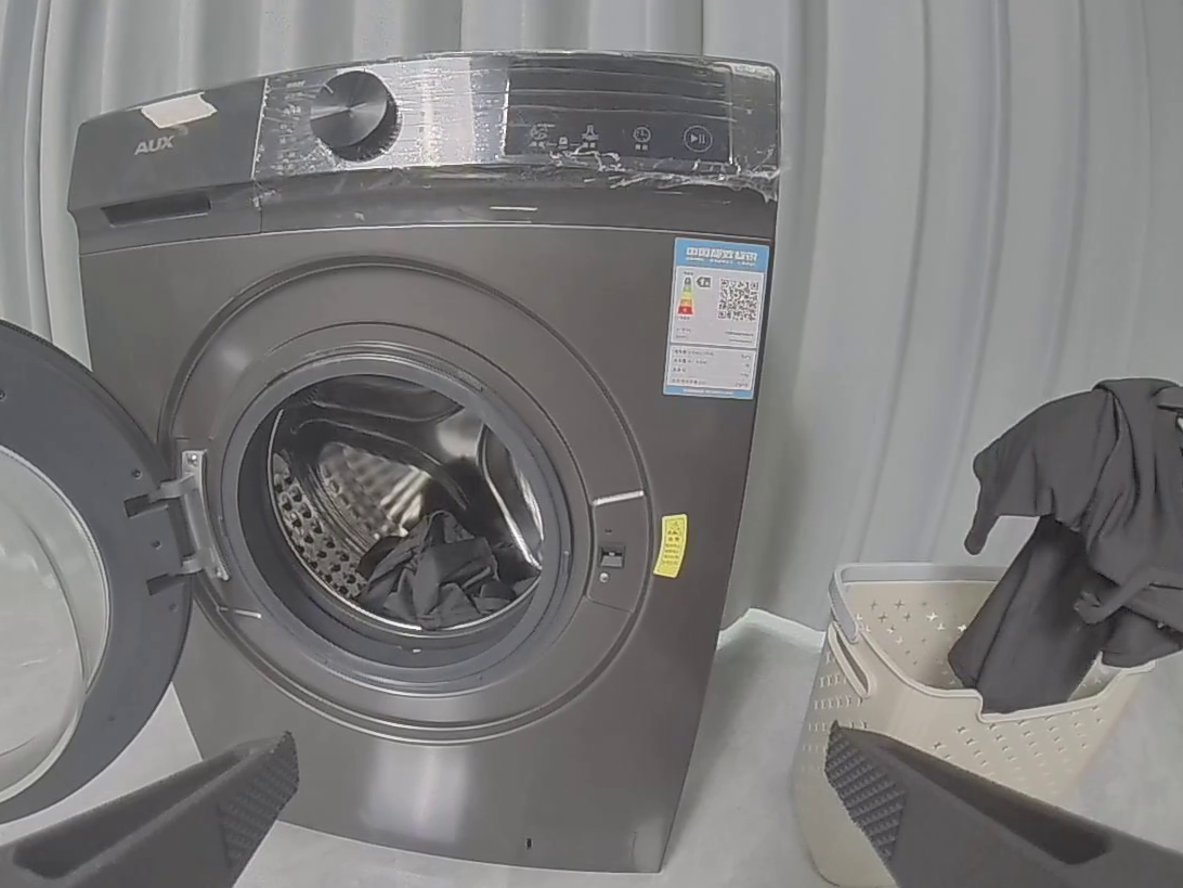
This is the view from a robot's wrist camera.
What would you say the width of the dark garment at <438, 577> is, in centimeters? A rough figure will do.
The physical width of the dark garment at <438, 577> comes out to 14 cm.
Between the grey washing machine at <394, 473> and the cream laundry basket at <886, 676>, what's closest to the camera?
Checking the grey washing machine at <394, 473> against the cream laundry basket at <886, 676>, the one with less depth is the cream laundry basket.
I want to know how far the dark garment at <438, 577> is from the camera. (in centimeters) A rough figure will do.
Along the camera's viewing axis, the dark garment at <438, 577> is 58 cm out.
